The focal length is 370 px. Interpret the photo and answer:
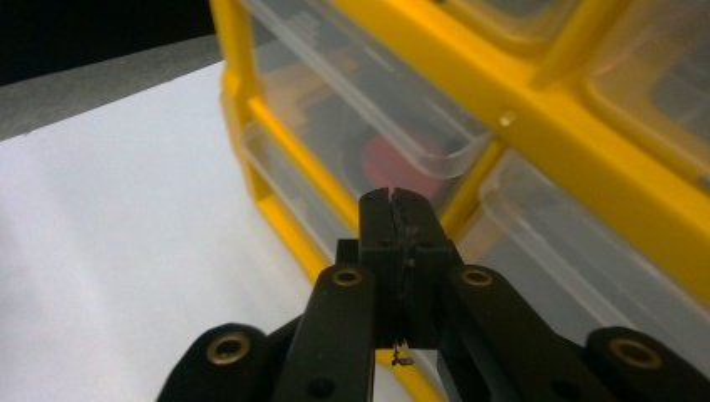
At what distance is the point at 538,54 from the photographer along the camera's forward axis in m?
0.068

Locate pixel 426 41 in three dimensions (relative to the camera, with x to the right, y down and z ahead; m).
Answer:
(0.015, -0.034, 0.078)

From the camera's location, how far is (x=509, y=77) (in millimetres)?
69

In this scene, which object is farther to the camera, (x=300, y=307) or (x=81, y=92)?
(x=81, y=92)

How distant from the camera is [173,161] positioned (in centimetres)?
30.5

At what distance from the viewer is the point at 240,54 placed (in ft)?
0.540

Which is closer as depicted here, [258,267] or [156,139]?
[258,267]

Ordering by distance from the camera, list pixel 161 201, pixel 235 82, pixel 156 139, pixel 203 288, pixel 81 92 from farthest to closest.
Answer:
pixel 81 92 → pixel 156 139 → pixel 161 201 → pixel 203 288 → pixel 235 82

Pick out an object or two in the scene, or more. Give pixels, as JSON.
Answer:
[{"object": "clear drawer", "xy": [367, 109]}]

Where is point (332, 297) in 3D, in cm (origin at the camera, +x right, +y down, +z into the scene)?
(-0.4, 1.9, 7.0)

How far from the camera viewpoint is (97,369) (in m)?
0.221

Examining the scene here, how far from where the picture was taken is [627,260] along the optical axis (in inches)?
2.64

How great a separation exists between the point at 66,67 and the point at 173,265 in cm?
113.1

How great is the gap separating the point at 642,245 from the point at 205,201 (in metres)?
0.282

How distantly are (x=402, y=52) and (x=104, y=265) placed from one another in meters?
0.265

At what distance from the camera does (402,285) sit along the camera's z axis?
84 millimetres

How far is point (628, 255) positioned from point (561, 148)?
0.023 m

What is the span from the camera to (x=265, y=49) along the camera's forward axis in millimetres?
156
